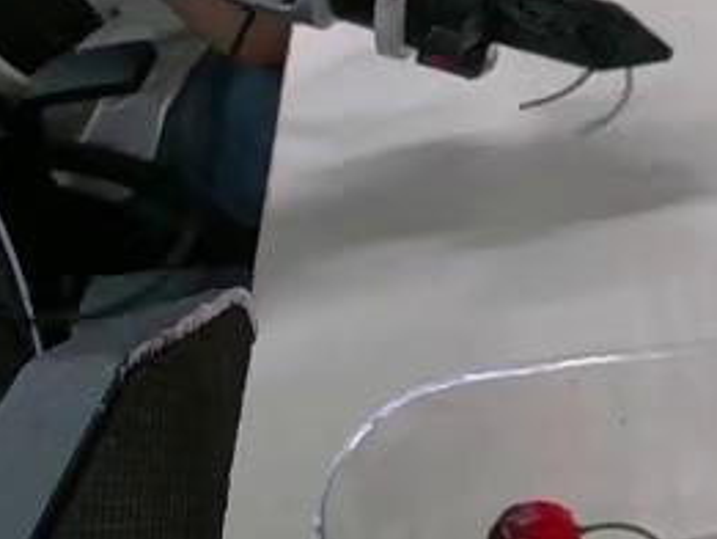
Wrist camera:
depth from camera for the point at <690, 292> Answer: Approx. 0.397 metres
Tell me how far it is between the point at <396, 53> and the point at <292, 295>. Answer: Approx. 0.110 metres
What distance separates the point at <396, 53> from the camera? Answer: Approx. 0.453 metres
What distance separates the point at <289, 259> from the point at <690, 292>? Answer: Approx. 0.175 metres
Camera distance of the point at <287, 254>? Answer: Approx. 0.480 metres
camera to the point at <292, 295> distance pls Answer: Approx. 0.462 metres
What's the depth to the point at <353, 6>? Answer: Approx. 0.453 metres
Estimate the real-world distance between the point at <287, 254> and the point at <353, 6>. Answer: Approx. 0.110 metres
